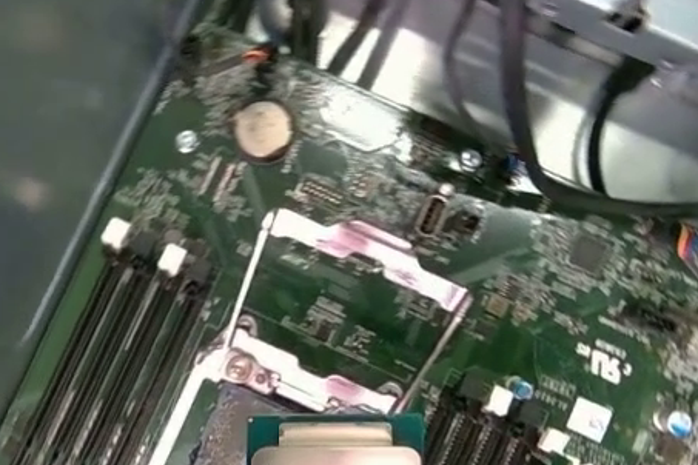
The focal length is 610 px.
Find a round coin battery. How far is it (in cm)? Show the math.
Pixel: (261, 130)
Endpoints: (259, 100), (269, 162)
Apparent span = √((269 − 259)² + (162 − 100)²) = 63 px
Actual span ≈ 2.2 cm
Distance = focal length × actual span / apparent span = 610 × 2.2 / 63 = 21.3 cm
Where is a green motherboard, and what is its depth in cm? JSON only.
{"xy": [612, 345], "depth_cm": 21.3}
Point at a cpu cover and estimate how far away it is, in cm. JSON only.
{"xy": [345, 239], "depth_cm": 21.3}
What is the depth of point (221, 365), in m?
0.208
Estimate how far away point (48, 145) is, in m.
0.167
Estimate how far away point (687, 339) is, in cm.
21.1
